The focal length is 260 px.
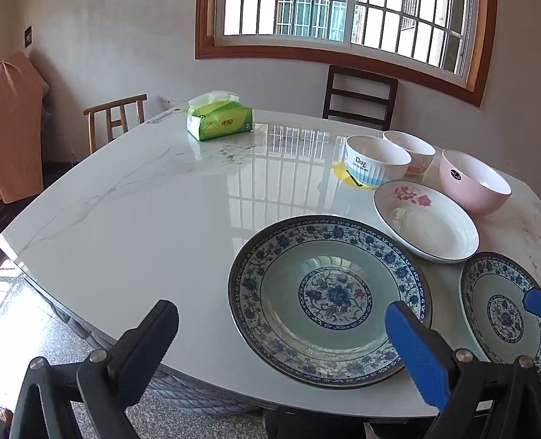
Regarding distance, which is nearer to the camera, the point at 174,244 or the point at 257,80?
the point at 174,244

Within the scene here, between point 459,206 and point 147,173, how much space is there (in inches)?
20.46

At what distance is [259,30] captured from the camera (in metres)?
1.140

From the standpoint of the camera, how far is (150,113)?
1.341 m

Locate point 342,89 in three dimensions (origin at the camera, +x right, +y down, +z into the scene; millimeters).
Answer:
(340, -629, 1076)

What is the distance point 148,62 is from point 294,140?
121.7 cm

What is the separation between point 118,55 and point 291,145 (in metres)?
1.439

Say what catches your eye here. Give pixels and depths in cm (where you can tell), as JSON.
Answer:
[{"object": "pink bowl", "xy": [475, 182], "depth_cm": 28.2}, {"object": "striped white bowl", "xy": [376, 161]}, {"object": "green tissue pack", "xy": [219, 116], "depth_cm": 50.1}, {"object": "white table", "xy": [140, 209], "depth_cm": 32.5}, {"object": "small white bowl", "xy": [409, 146]}, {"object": "white rose plate", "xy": [426, 225], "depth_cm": 32.1}]

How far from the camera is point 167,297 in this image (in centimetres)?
22.1

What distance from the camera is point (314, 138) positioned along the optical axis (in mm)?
549

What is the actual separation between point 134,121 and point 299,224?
144.9 centimetres

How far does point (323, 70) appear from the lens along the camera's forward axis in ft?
3.407

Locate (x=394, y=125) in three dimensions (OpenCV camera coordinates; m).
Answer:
(0.624, -0.483, 1.118)

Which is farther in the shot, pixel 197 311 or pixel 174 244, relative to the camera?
pixel 174 244

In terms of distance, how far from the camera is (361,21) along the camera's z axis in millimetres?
968

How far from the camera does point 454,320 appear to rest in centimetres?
20.0

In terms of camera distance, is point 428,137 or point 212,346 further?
point 428,137

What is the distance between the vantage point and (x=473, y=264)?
0.239m
